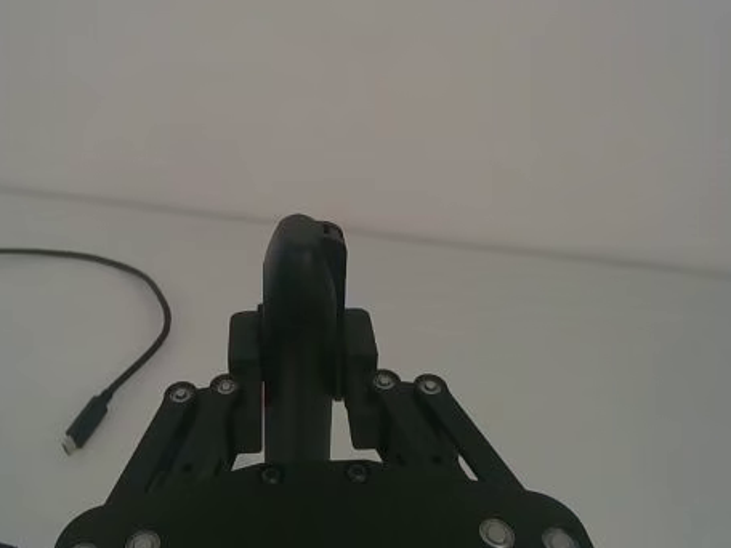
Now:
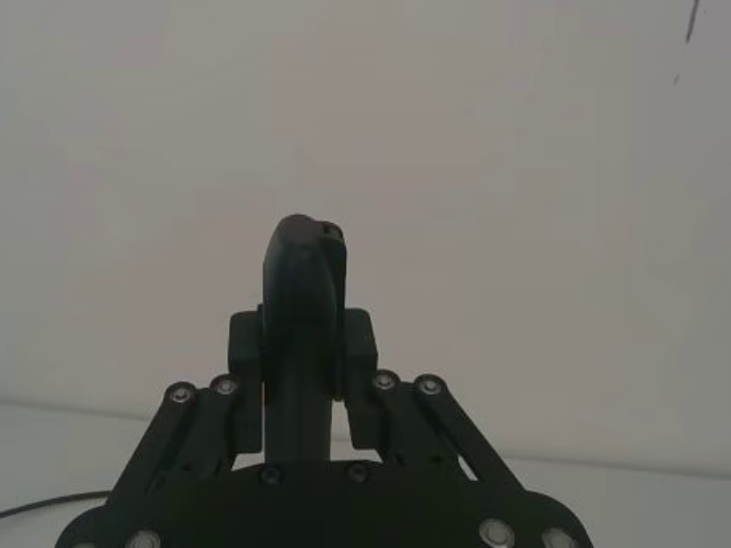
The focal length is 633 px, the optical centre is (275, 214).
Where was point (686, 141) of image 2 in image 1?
out of view
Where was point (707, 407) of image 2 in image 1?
[603, 205]
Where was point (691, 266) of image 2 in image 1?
[619, 71]
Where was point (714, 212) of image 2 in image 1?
[650, 18]
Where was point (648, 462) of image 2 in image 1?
[544, 252]
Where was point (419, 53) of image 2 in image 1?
out of view
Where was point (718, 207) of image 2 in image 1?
[655, 14]
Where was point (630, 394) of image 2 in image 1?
[542, 190]
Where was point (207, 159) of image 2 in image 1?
out of view
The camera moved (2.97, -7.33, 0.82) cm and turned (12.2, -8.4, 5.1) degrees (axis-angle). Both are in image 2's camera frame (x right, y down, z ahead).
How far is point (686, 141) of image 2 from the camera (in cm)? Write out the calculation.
In image 1: out of view, so can't triangulate
Depth ~ 42.1 cm
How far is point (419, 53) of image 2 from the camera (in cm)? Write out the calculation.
In image 1: out of view, so can't triangulate
Depth ~ 45.7 cm
